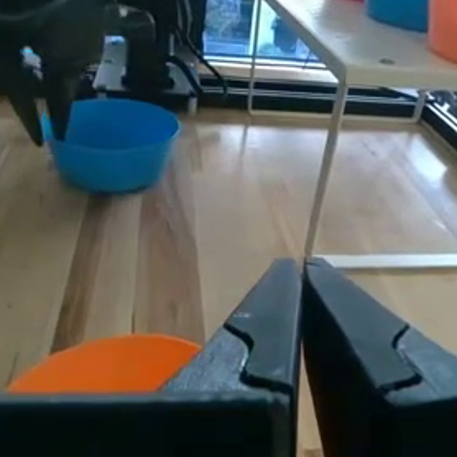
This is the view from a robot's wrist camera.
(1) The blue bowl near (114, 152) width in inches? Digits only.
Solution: 3.9
